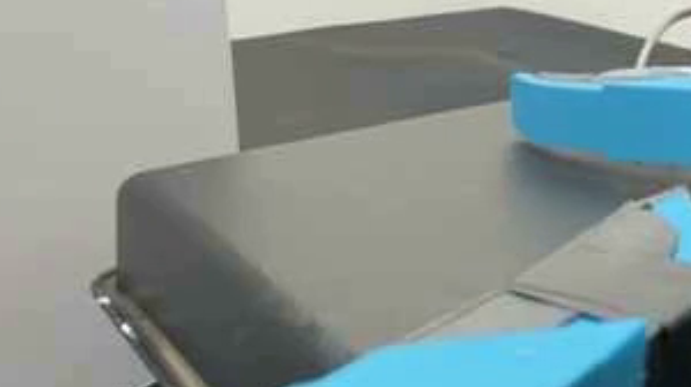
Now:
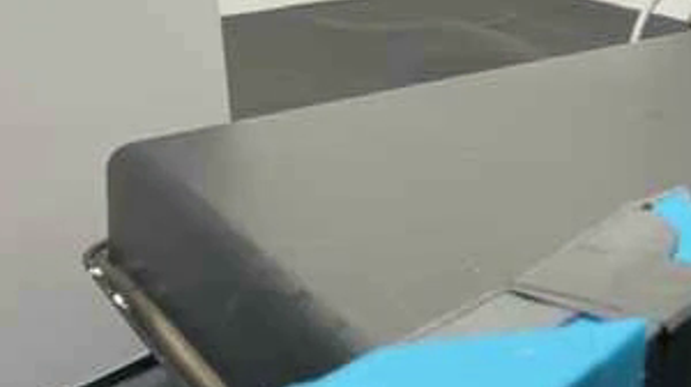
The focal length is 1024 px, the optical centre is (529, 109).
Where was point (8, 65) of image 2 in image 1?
[20, 94]
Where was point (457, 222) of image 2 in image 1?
[464, 254]
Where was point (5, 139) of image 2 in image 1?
[17, 167]
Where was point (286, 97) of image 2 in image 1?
[292, 124]
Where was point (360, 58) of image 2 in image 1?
[366, 85]
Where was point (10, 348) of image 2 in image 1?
[16, 376]
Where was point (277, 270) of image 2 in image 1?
[286, 301]
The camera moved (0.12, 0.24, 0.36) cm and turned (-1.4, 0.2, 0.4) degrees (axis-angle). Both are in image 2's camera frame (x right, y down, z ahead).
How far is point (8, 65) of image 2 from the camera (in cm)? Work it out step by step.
Same point in image 1: (20, 94)
Lens distortion: too large to triangulate
Depth ≈ 41.5 cm
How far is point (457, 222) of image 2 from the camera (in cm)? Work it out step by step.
Same point in image 1: (464, 254)
Lens distortion: small
Corrected for the turn = (464, 254) rotated by (1.4, -0.2, -0.4) degrees = (462, 229)
Shift in y = 229 − 222 = 7 px, too small to triangulate
Depth ≈ 32.2 cm
